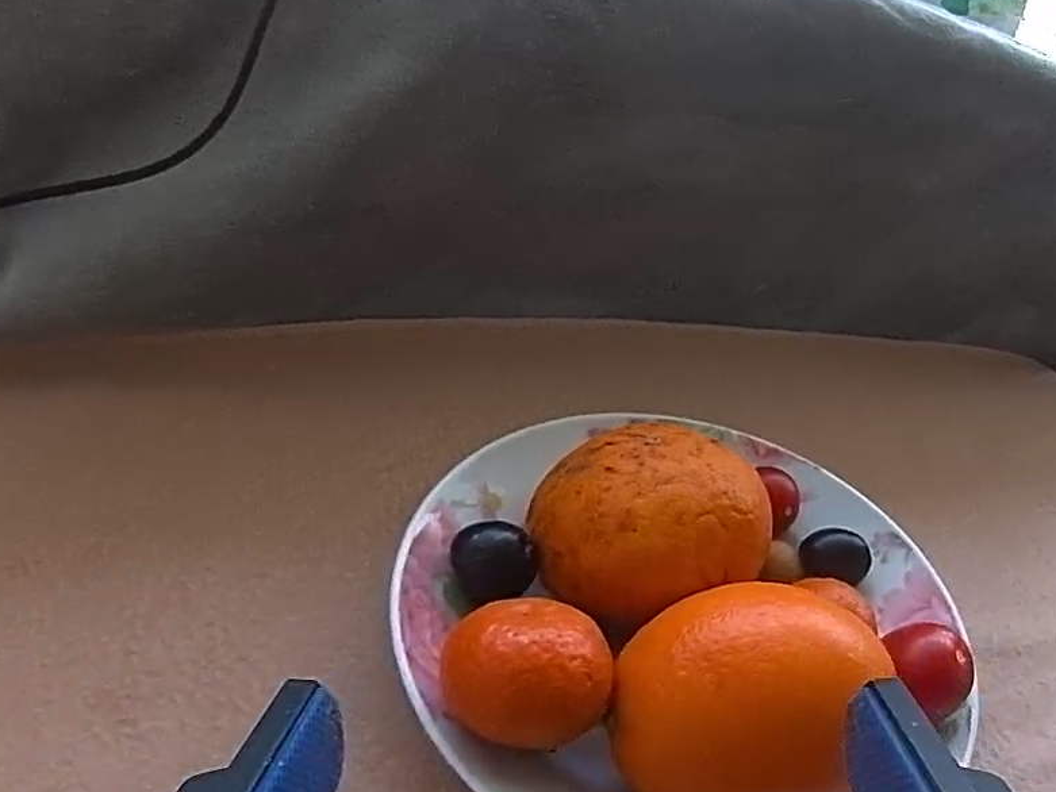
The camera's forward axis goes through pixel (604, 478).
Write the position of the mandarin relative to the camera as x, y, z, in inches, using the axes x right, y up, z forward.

(-0.6, -1.8, 7.2)

